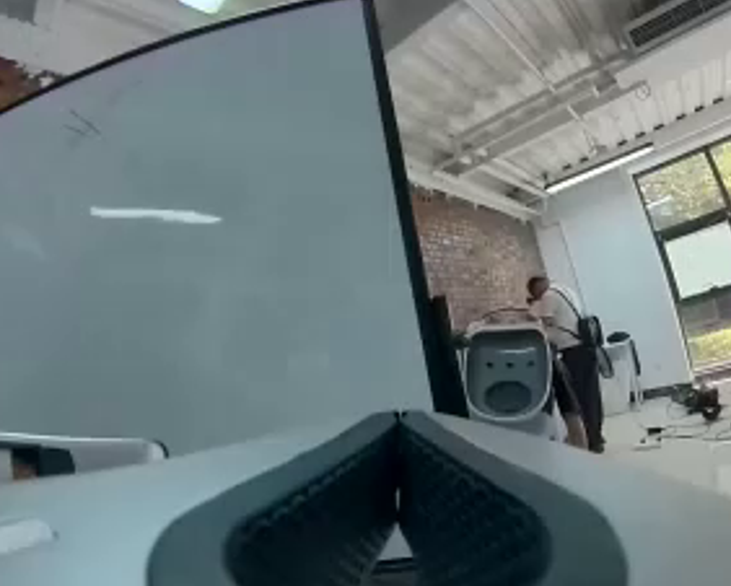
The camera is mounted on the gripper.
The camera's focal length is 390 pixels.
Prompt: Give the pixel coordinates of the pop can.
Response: There isn't a pop can in this view.

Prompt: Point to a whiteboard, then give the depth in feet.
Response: <180, 247>, 2 feet

